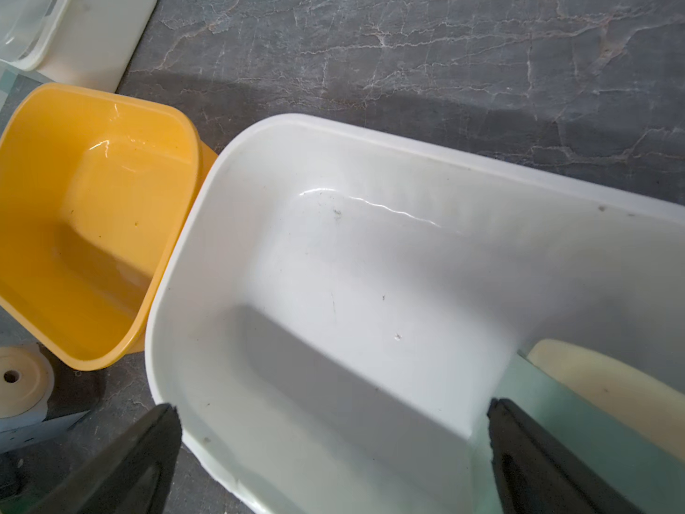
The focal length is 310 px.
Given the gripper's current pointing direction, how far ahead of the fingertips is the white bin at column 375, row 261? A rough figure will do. About 5 inches.
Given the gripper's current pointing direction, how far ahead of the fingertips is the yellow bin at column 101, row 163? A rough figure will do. About 11 inches.
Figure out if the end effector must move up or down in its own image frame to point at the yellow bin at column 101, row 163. Up.
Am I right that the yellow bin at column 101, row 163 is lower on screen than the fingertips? No.
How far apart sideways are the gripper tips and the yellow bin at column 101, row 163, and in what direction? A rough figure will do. Left by 10 inches.
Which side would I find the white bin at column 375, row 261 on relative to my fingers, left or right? Right.
